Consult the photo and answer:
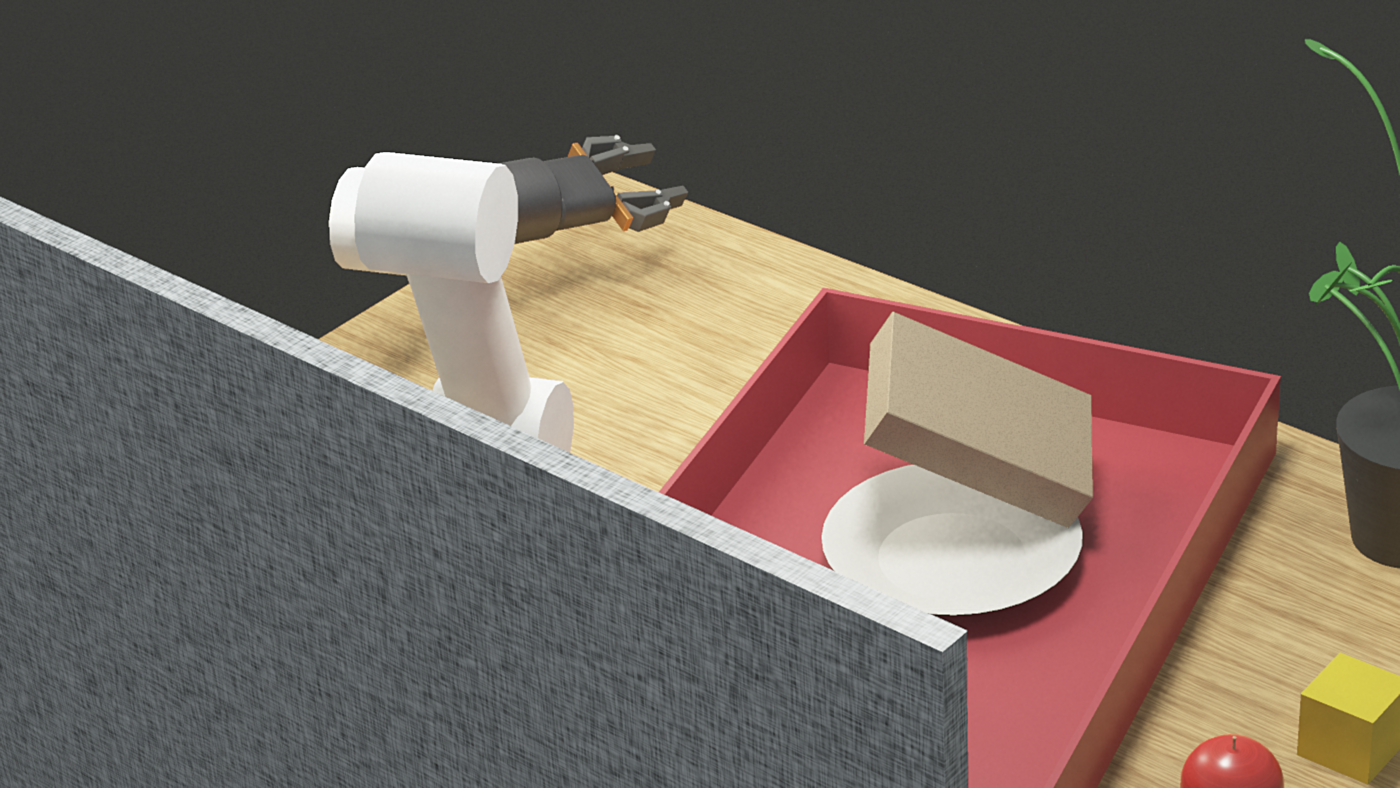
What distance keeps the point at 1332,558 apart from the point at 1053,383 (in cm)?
25.7

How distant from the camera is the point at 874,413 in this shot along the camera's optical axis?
233.6cm

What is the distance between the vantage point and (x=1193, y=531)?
7.460ft

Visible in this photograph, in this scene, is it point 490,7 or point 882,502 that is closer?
point 882,502

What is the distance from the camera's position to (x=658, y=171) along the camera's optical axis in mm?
4380

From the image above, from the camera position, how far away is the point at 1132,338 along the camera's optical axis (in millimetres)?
3940

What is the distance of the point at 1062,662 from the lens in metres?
2.267

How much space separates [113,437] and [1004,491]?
0.749 metres

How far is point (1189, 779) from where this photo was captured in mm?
2083

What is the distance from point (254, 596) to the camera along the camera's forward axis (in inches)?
74.25

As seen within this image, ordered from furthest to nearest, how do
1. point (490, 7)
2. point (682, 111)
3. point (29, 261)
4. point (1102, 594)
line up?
point (490, 7) > point (682, 111) > point (1102, 594) > point (29, 261)

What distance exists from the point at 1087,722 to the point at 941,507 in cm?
36.7

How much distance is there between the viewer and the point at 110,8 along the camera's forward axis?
4.935 meters

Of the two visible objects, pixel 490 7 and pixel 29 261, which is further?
pixel 490 7

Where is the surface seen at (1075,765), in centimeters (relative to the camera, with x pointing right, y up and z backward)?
(25.7, -25.5, -208.5)

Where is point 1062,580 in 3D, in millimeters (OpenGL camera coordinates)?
(280, -144, -2351)

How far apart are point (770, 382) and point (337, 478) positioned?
799 mm
